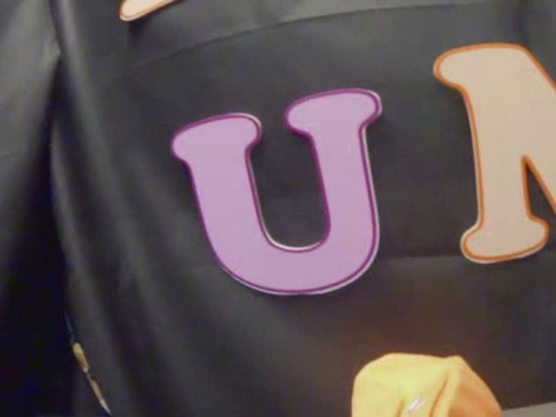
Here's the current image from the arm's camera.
Prompt: Give me the direct distance from point (520, 50) to point (323, 267). I need it in cm. A rough figure will do. Just the number.
Response: 41

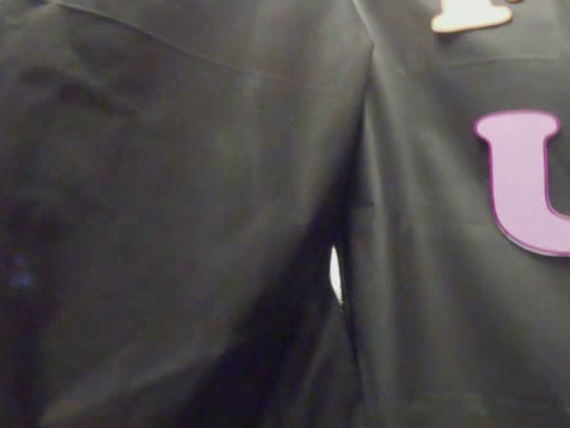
Prompt: Give me the direct distance from point (292, 262) to point (528, 305). I need it in cm. A rough figure will do. Just the number.
Response: 42

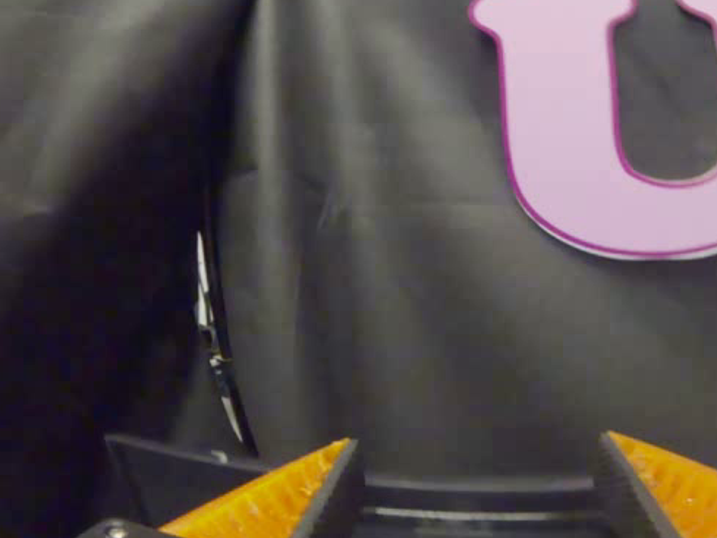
Prompt: Give me the direct distance from point (206, 427) to point (140, 169). I need it in cm. A rough figure will do. Just the number.
Response: 25

